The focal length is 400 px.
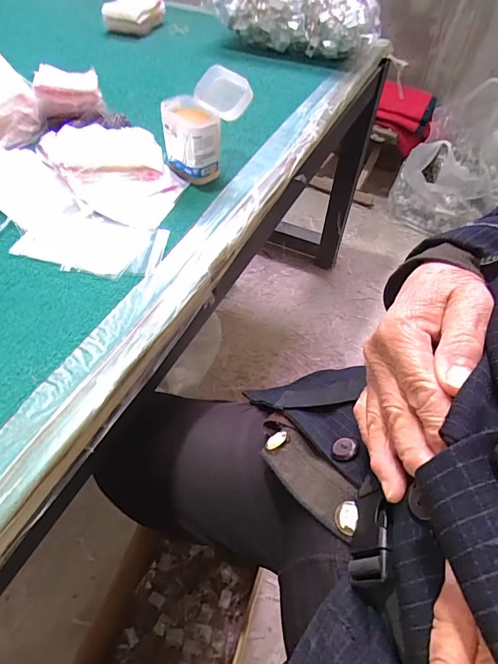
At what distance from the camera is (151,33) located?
0.77 metres

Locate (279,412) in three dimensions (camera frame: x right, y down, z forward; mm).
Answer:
(29, 75, 377)

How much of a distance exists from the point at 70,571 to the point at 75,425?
0.59 metres

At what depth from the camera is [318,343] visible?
1.06 meters

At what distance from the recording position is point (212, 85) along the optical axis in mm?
446

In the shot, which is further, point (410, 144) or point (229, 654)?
point (410, 144)

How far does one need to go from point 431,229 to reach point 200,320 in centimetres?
115.3

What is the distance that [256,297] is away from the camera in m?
1.17

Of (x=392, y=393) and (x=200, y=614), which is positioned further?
(x=200, y=614)

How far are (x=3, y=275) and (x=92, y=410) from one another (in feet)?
0.56

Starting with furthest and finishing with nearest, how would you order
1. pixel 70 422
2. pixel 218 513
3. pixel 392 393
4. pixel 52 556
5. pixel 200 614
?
pixel 52 556 > pixel 200 614 > pixel 218 513 > pixel 70 422 > pixel 392 393

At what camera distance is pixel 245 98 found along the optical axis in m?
0.43

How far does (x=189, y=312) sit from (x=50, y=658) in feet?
2.14

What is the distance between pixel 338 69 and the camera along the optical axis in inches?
27.46

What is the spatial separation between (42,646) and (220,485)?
534 mm

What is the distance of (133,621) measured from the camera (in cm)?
64.9

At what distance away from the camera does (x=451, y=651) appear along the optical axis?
163mm

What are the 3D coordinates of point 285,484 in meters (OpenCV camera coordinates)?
(0.029, 0.120, 0.318)

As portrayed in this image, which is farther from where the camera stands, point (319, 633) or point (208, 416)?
point (208, 416)

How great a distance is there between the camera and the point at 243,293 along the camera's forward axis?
1.17 metres

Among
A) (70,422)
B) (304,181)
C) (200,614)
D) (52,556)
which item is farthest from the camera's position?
(52,556)

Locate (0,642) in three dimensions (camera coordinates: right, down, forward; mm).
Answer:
(-394, 493, 634)

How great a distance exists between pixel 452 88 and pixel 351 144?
818mm
